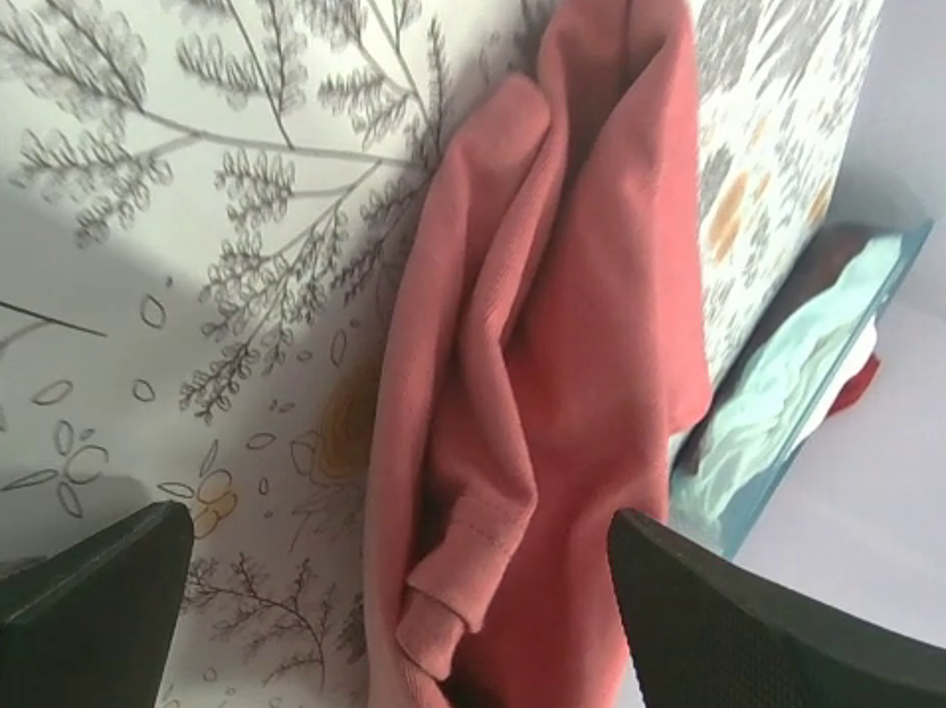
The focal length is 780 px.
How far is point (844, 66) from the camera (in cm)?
45.2
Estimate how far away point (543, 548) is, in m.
0.181
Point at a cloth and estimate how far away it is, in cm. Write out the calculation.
Position in the image: (545, 362)
Edge pixels: (381, 391), (665, 452)
Span in the image = √((665 − 381)² + (452 − 391)²) = 290 px
Physical span ≈ 6.5 cm
Distance from the camera = focal length × physical span / span in the image = 780 × 6.5 / 290 = 17.5 cm
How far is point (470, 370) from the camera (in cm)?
16.5
